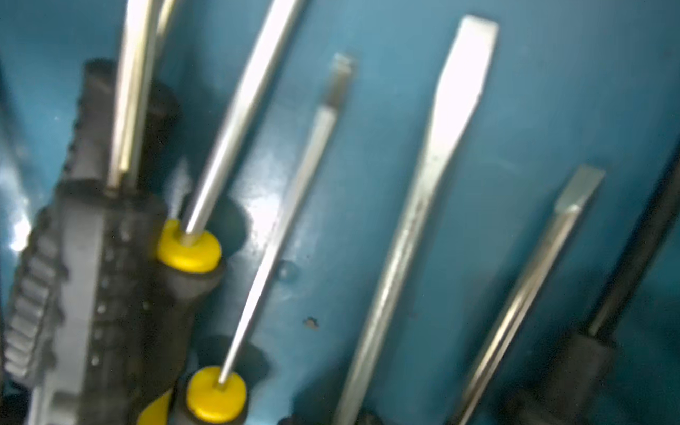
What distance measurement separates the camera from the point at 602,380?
0.237 ft

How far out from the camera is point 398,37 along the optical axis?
0.07 metres

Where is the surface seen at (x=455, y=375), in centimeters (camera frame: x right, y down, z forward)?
(2.8, 3.7, 8.5)

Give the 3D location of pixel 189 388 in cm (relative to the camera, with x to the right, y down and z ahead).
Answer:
(-3.8, 4.1, 8.5)

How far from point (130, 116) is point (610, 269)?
9.6 centimetres

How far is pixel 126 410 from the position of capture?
0.208 ft

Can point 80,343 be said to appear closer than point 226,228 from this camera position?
Yes

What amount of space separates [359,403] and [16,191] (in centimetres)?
9.3

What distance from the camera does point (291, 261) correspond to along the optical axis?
83 mm

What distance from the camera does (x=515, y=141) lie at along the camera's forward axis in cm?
7.2

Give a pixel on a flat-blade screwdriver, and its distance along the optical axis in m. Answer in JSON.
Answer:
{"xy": [409, 232], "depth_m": 0.074}

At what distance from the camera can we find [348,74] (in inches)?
2.79

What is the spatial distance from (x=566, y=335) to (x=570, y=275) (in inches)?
0.48

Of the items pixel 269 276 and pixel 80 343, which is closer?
pixel 80 343

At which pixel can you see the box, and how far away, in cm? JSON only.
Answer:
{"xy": [591, 63], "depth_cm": 6.7}

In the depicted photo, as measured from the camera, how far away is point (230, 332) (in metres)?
0.09

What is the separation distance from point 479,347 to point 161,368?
0.07m

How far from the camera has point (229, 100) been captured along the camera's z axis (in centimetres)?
7.2
